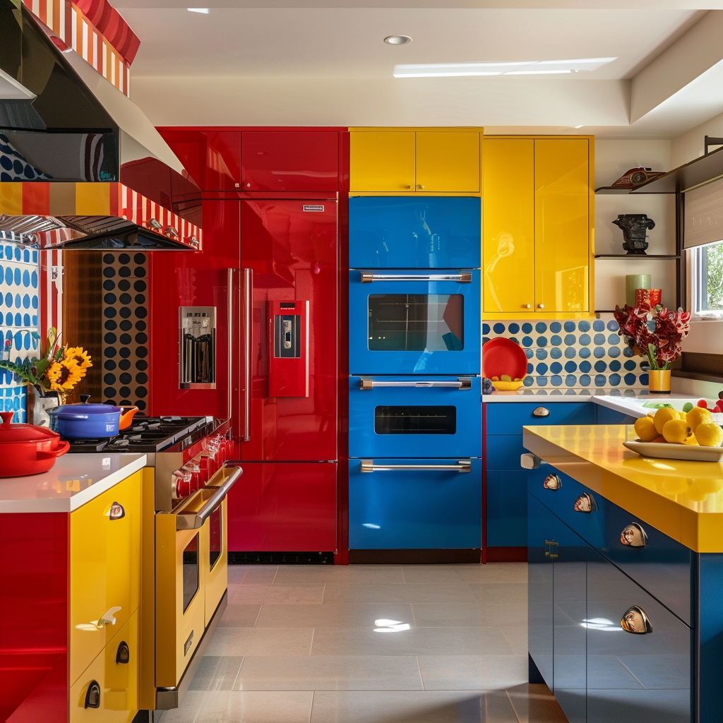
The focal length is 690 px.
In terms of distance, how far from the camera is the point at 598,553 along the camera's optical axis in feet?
5.64

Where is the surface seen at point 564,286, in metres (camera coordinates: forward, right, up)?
(4.07, 1.20, 0.44)

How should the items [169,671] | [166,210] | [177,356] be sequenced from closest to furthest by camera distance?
[169,671] → [166,210] → [177,356]

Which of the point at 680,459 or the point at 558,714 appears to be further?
the point at 558,714

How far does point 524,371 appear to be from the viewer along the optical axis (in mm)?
4348

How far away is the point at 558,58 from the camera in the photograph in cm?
351

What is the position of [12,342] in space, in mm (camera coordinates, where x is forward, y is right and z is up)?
(2502, -1269, 68)

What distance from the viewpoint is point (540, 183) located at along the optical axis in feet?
13.3

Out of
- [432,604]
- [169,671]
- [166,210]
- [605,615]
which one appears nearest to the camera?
[605,615]

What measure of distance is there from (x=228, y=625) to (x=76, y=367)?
1290 millimetres

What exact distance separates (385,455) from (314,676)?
58.2 inches

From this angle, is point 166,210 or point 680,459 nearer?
point 680,459

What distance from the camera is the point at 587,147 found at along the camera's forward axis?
13.3 feet

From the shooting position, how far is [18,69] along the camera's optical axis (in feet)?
6.68

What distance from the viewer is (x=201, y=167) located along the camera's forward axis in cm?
374

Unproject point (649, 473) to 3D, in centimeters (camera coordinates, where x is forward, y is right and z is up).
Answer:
(158, 66, -26)

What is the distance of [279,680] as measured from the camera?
2.49 metres

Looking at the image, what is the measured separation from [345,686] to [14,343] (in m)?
1.72

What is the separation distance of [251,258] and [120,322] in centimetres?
88

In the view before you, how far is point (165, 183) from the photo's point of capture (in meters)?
2.67

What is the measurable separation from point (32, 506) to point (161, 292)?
7.75 ft

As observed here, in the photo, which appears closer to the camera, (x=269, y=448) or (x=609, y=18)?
(x=609, y=18)

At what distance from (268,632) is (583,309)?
2.53m
